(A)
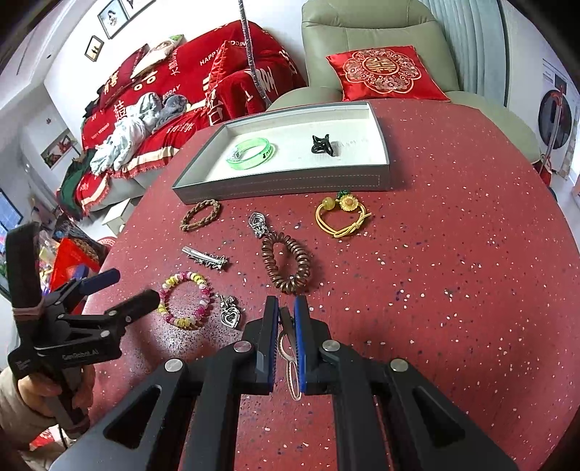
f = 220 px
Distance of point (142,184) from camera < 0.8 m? No.
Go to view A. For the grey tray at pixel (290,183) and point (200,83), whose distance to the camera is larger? Point (200,83).
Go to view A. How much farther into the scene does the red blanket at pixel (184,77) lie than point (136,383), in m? About 0.953 m.
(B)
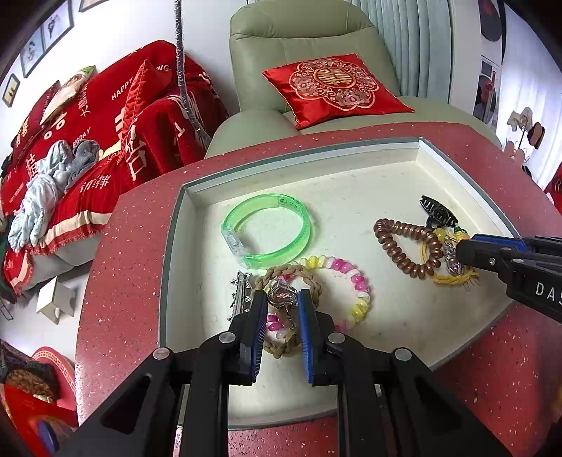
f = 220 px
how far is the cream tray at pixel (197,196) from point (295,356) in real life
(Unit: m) About 0.180 m.
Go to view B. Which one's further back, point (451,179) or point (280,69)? Point (280,69).
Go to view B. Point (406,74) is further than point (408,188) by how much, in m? About 0.522 m.
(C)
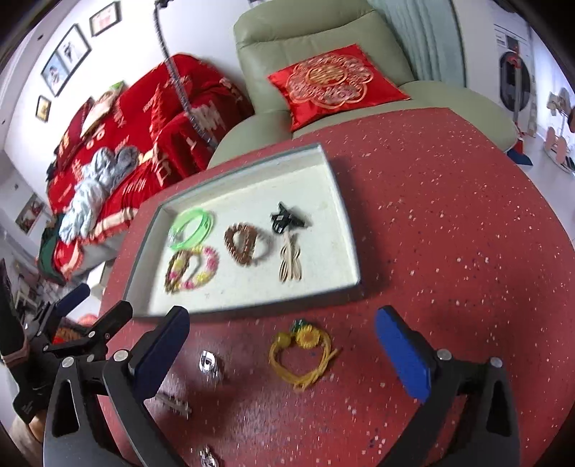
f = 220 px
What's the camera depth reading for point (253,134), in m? About 0.625 m.
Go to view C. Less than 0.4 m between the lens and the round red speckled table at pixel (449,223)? Yes.
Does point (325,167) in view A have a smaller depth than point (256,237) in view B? No.
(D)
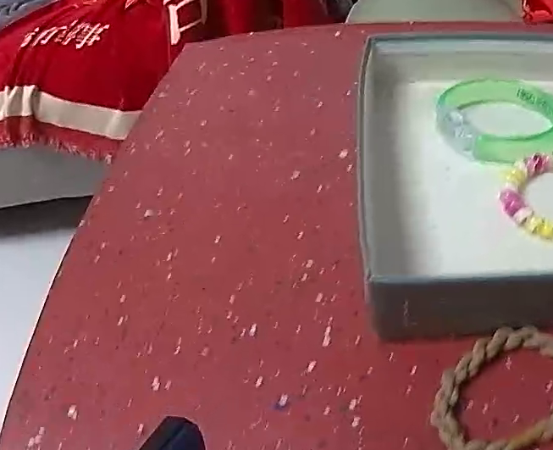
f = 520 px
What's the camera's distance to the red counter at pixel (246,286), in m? About 0.233 m.
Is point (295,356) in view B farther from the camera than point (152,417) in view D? No.
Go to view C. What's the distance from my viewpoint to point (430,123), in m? About 0.280 m.
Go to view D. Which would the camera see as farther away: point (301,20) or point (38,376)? Point (301,20).
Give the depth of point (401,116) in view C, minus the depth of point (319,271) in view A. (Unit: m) 0.120 m.
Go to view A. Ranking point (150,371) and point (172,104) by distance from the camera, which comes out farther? Point (172,104).
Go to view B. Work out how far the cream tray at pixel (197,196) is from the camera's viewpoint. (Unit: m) About 0.214 m.
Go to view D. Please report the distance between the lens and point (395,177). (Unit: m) About 0.262 m.
